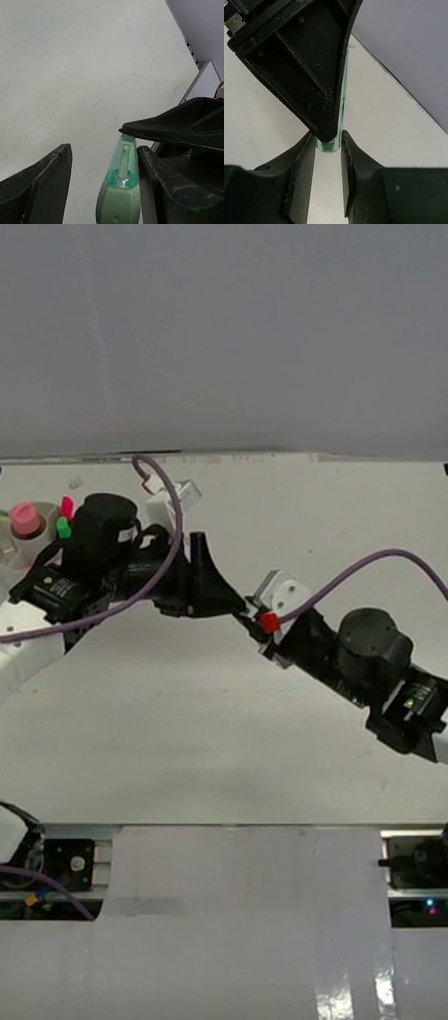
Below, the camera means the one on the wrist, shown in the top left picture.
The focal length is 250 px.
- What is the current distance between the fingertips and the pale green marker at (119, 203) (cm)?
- 6.8 cm
